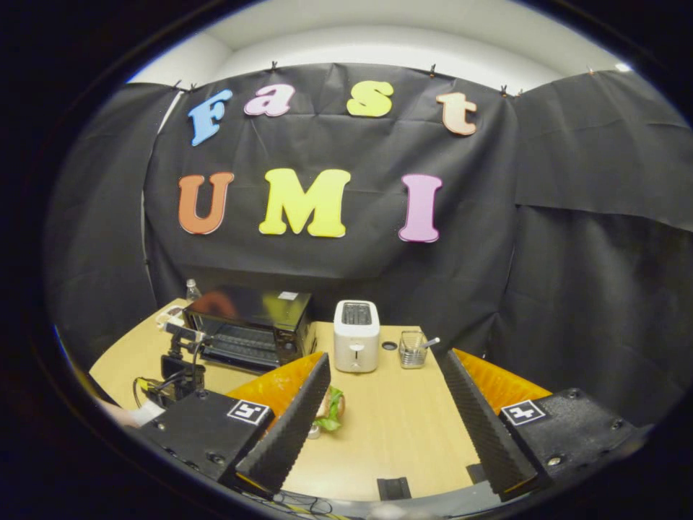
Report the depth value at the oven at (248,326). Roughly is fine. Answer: 484 millimetres
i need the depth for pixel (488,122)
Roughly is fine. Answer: 711 millimetres
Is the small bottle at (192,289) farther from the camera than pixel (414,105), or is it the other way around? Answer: pixel (414,105)
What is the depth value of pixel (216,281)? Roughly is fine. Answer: 898 millimetres
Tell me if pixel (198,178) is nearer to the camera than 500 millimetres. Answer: no
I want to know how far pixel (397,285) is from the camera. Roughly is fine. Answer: 880 millimetres
